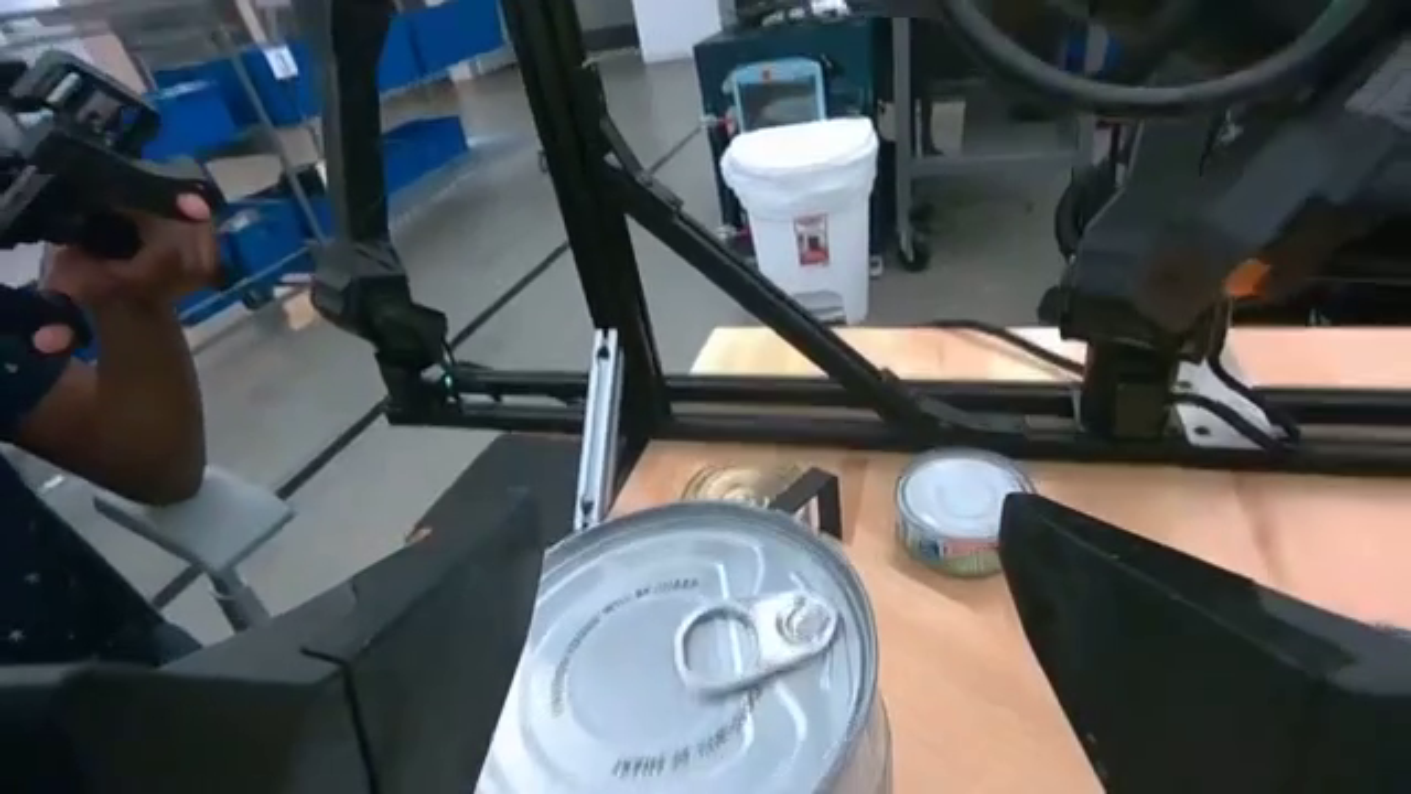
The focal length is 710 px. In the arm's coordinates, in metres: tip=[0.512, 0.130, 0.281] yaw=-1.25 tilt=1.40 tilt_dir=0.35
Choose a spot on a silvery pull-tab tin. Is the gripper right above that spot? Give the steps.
Silvery pull-tab tin: pixel (766, 724)
Where the gripper would land: (809, 681)
Error right in the picture: about -0.009 m
Error up in the picture: about -0.007 m
Picture right, in the arm's axes = (cos(yaw), sin(yaw)) = (cos(-1.25), sin(-1.25)) = (0.315, -0.949)
Picture up, in the arm's axes = (-sin(yaw), cos(yaw)) = (0.949, 0.315)
Move = error right * picture right + error up * picture up = -0.009 * (0.315, -0.949) + (-0.007) * (0.949, 0.315) = (-0.009, 0.006) m
Goal = tip + move = (0.512, 0.130) + (-0.009, 0.006) = (0.503, 0.136) m
Length of the move = sqrt((-0.009)^2 + 0.006^2) = 0.011 m
Lined up (within 0.02 m)? 0.011 < 0.02, so yes
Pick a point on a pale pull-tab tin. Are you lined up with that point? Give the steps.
Pale pull-tab tin: pixel (790, 618)
Where the gripper would land: (809, 681)
Error right in the picture: about -0.003 m
Error up in the picture: about 0.015 m
Picture right, in the arm's axes = (cos(yaw), sin(yaw)) = (cos(-1.25), sin(-1.25)) = (0.315, -0.949)
Picture up, in the arm's axes = (-sin(yaw), cos(yaw)) = (0.949, 0.315)
Move = error right * picture right + error up * picture up = -0.003 * (0.315, -0.949) + 0.015 * (0.949, 0.315) = (0.013, 0.008) m
Goal = tip + move = (0.512, 0.130) + (0.013, 0.008) = (0.525, 0.138) m
Length of the move = sqrt(0.013^2 + 0.008^2) = 0.015 m
Lined up (within 0.02 m)? 0.015 < 0.02, so yes
